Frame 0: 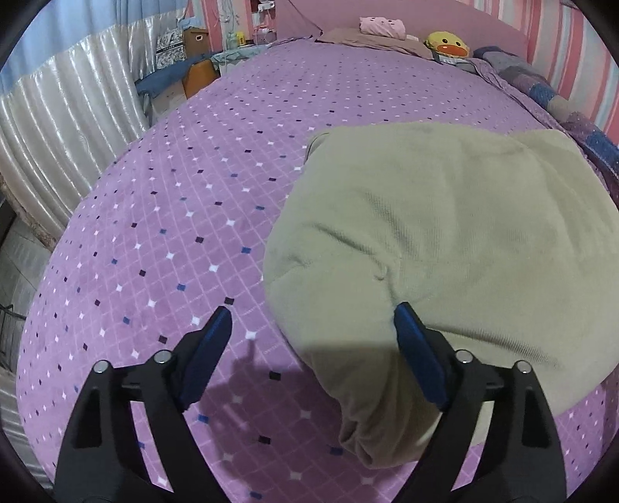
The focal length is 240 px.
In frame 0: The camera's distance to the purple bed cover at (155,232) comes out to 235 millimetres.
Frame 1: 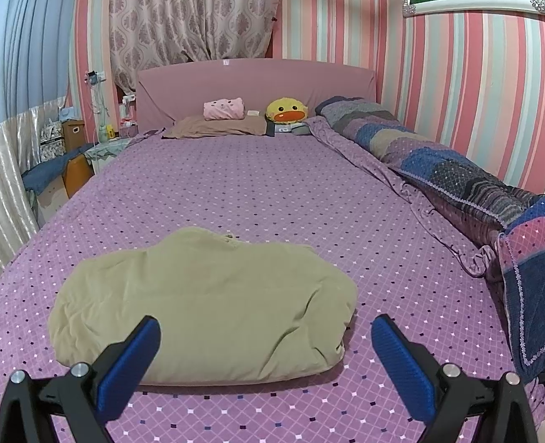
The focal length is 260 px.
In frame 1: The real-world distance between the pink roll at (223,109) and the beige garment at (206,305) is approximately 1665 millimetres.
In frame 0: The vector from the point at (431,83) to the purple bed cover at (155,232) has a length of 823 millimetres.
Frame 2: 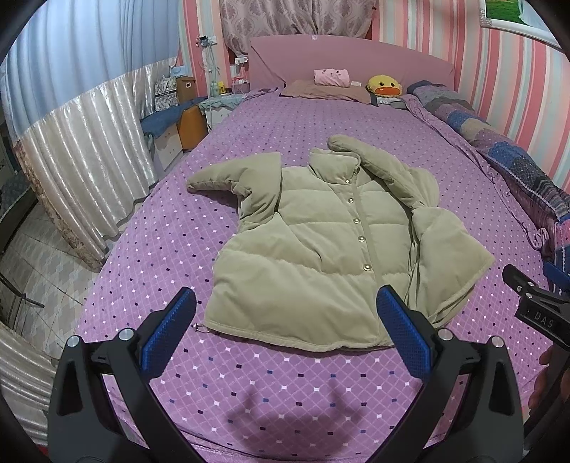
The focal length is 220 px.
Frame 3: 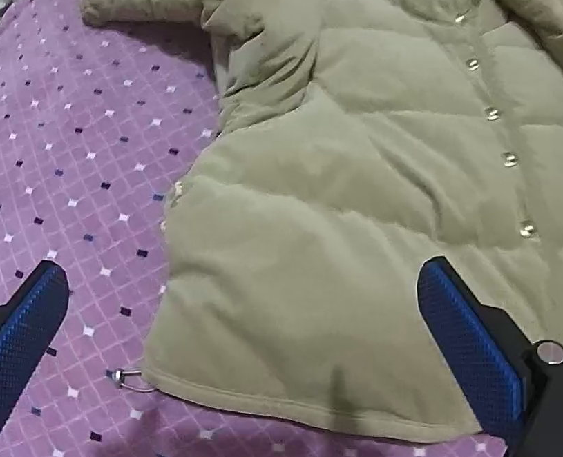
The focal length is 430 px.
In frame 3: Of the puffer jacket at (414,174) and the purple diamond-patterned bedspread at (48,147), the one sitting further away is the purple diamond-patterned bedspread.
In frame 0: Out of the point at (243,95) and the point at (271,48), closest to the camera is the point at (243,95).
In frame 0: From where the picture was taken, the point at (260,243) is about 223 millimetres away.
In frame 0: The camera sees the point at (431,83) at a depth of 550 millimetres.
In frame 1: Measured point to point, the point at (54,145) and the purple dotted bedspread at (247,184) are 1843 millimetres apart.
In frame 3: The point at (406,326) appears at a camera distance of 240 millimetres.
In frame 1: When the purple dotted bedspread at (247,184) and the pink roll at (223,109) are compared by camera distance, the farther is the pink roll.
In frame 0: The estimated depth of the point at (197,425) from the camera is 130 millimetres.
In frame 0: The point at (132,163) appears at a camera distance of 336 millimetres.
